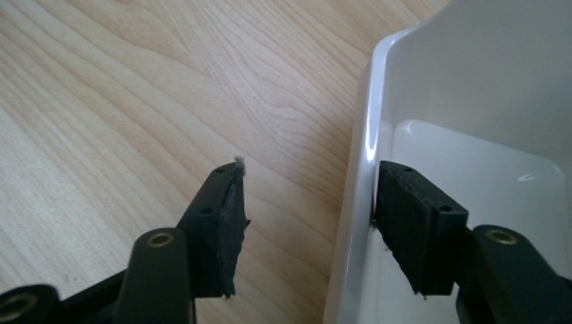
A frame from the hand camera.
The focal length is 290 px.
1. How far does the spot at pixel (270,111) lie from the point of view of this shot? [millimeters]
about 164mm
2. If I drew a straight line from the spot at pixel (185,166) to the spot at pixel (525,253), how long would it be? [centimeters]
about 13.2cm
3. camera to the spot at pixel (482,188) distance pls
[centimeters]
about 17.8cm
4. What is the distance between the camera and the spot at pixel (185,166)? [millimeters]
about 146mm
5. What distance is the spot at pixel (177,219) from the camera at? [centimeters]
about 13.8cm
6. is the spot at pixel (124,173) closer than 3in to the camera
no
